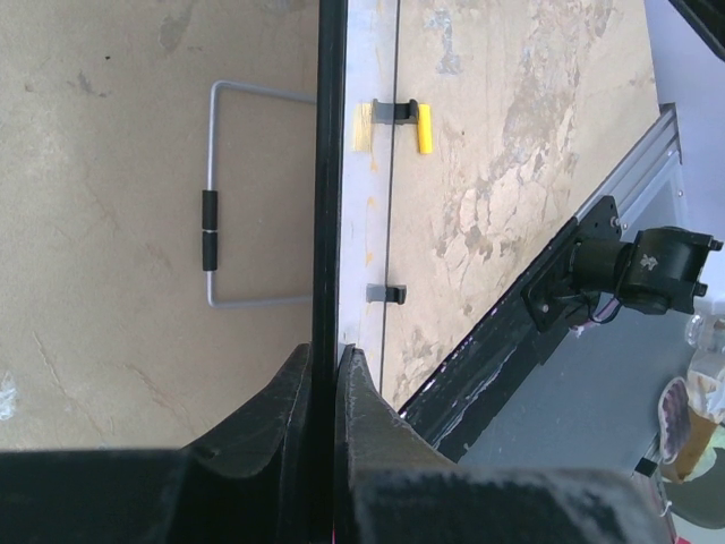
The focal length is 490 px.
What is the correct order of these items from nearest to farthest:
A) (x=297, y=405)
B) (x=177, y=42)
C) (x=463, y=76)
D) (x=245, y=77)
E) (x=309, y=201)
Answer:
(x=297, y=405), (x=177, y=42), (x=245, y=77), (x=309, y=201), (x=463, y=76)

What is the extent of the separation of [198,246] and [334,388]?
0.819 ft

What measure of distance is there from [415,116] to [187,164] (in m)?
0.199

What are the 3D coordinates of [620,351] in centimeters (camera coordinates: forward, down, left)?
(73.7, 12.1, -39.0)

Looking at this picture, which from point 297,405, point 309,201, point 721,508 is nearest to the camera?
point 297,405

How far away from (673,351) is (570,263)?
0.436 m

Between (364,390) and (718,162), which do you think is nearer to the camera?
(364,390)

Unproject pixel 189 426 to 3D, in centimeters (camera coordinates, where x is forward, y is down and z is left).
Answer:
(35.0, 11.3, 12.6)

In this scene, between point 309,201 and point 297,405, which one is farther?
point 309,201

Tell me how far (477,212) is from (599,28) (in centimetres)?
28.7

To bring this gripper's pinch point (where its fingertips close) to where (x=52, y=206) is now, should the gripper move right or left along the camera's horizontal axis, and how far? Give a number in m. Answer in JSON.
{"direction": "left", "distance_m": 0.169}

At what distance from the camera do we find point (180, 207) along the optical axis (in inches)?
12.63

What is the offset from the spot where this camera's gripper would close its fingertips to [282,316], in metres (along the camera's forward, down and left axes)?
(0.234, 0.010, 0.052)

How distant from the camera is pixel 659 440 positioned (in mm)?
880

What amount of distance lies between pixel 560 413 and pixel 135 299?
1.863 ft

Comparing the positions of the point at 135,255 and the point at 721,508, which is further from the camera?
the point at 721,508

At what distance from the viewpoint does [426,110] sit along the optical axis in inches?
16.80

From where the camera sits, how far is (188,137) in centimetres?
31.6

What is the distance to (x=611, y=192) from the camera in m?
0.644

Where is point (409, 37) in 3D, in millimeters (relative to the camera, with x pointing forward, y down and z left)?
(410, -197, -39)

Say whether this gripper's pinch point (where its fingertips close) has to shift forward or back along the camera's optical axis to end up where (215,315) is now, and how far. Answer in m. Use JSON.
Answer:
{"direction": "forward", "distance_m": 0.201}

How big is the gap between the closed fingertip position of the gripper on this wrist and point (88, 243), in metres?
0.217

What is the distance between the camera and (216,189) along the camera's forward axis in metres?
0.333

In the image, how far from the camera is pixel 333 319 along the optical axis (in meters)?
0.110

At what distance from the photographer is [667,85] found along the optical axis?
0.686 m

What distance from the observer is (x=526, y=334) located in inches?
22.65

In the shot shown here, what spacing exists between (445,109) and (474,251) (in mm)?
145
